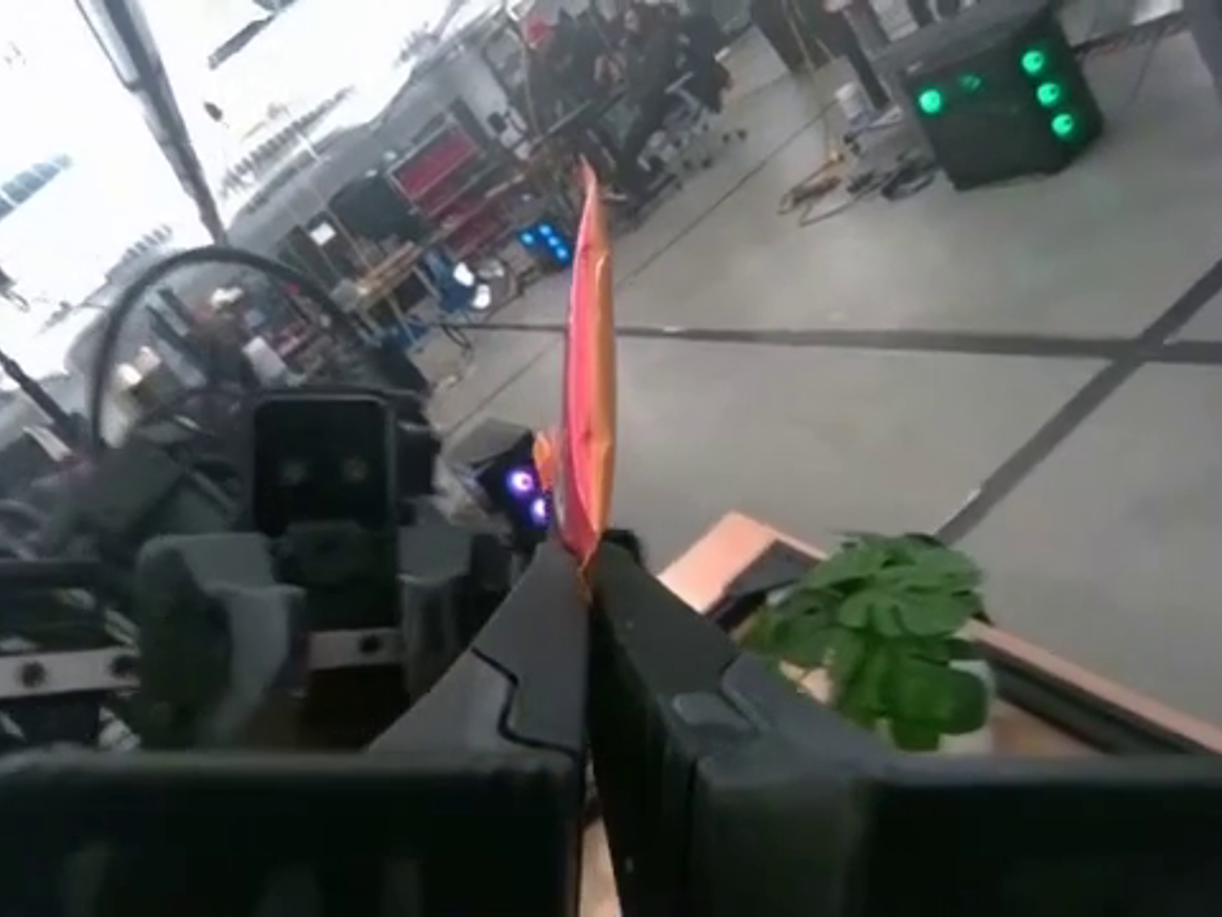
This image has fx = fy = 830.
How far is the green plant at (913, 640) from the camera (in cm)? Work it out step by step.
True span ≈ 9.9 cm
Edge pixels: (811, 571), (991, 694)
Span in pixels = sqrt((991 - 811)^2 + (694 - 571)^2) = 218 px
Distance = focal length * true span / span in pixels = 830 * 9.9 / 218 = 37.7 cm
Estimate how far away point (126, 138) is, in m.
4.132
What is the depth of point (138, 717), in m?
0.190
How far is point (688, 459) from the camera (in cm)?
284.8
